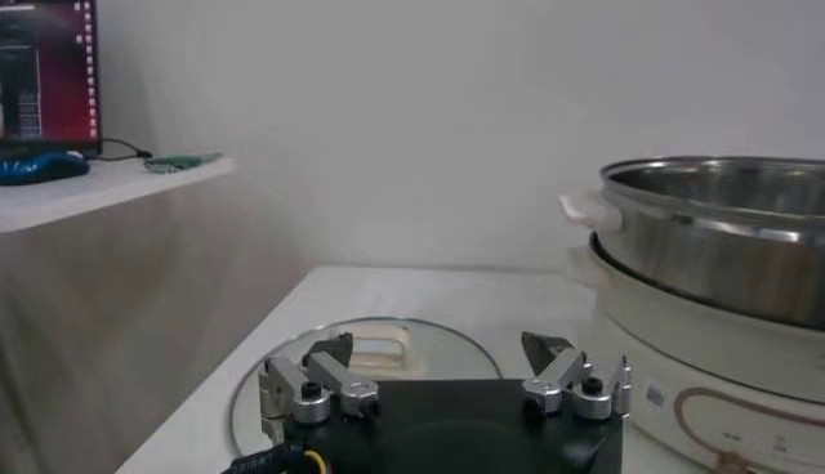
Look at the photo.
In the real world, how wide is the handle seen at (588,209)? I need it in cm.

4.7

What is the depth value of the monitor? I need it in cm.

68.5

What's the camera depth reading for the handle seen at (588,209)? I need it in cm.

37.5

